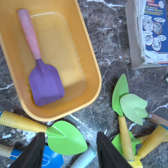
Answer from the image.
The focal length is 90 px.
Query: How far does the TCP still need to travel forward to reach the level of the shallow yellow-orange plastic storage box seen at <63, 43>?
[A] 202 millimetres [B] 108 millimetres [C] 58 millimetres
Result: [A]
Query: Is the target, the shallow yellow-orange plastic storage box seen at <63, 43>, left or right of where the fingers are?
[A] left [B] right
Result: [A]
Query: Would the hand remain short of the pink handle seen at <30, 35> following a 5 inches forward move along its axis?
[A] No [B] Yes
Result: [B]
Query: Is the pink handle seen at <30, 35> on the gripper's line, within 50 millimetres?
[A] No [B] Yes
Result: [A]
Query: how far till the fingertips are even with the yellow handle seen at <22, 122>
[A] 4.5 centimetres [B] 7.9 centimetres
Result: [B]
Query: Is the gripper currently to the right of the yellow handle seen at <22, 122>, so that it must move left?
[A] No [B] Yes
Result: [B]
